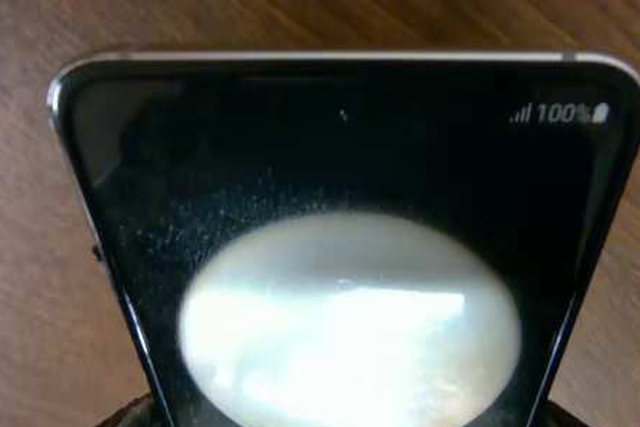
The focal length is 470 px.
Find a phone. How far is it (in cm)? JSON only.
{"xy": [349, 200], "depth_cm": 6.3}
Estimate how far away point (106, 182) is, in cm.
6.1
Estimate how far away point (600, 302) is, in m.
0.134
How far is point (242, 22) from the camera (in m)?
0.100
